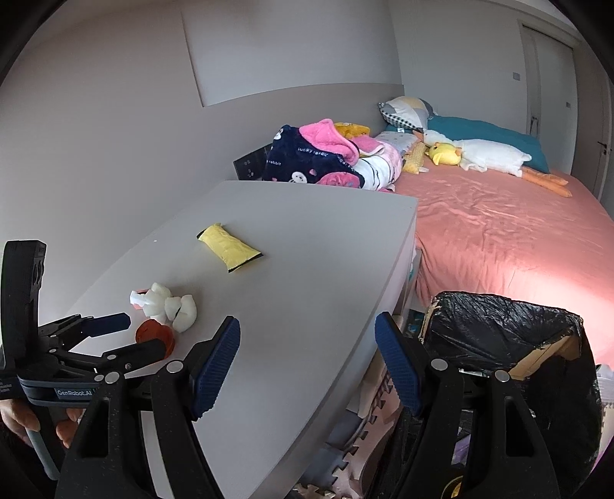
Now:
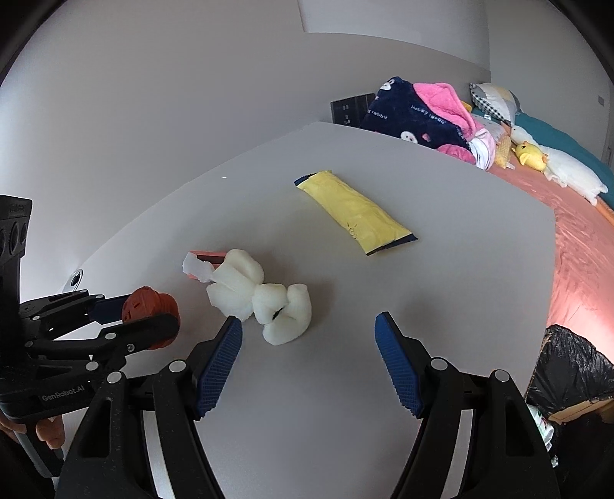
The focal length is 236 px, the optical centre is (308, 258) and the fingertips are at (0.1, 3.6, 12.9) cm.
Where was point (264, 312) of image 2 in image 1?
[170, 313]
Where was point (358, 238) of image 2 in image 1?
[227, 263]
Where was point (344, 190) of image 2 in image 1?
[221, 235]
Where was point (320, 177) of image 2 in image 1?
[209, 229]
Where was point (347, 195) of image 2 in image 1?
[221, 238]
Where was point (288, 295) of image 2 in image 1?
[181, 301]
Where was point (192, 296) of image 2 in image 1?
[138, 315]
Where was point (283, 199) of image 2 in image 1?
[192, 250]
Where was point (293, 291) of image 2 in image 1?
[184, 299]
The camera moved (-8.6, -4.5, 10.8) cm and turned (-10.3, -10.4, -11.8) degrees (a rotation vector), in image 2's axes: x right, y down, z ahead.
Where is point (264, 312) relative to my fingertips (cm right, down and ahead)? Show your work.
Match in image 1: (170, 313)
Lens distortion: large, but it mostly cancels out here
Corrected for the turn = (170, 313) rotated by (10.3, 10.4, 11.8) degrees = (221, 245)
Disparity in y = 245 - 312 = -67 px
Pixels from centre = 245 - 258 = -13 px
Depth = (focal length · move down - pixels from centre · move ahead) / disparity = (236 · (-4.5) - (-13) · 10.8) / (-67) = (-1062 - (-140.4)) / (-67) = -921.6 / (-67) = 13.8 cm
Right of the camera = (x - centre x) · depth / focal length = (264 - 308) · 13.8 / 236 = -2.6 cm
Down from the camera = (y - centre y) · depth / focal length = (312 - 258) · 13.8 / 236 = 3.2 cm
From the fingertips = (right, down, depth) - fingertips = (-2.6, 3.2, 13.8) - (0.1, 3.6, 12.9) = (-2.7, -0.4, 0.9) cm
If I closed now, would that point be between the fingertips? maybe
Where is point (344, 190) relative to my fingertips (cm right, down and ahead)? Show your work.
Match in image 1: (221, 235)
Lens distortion: too large to triangulate
Depth ≈ 21.6 cm
Right of the camera ≈ 3.5 cm
Down from the camera ≈ -6.5 cm
From the fingertips = (right, down, depth) - fingertips = (3.5, -6.5, 21.6) - (0.1, 3.6, 12.9) = (3.4, -10.1, 8.7) cm
If I closed now, would that point be between the fingertips? no
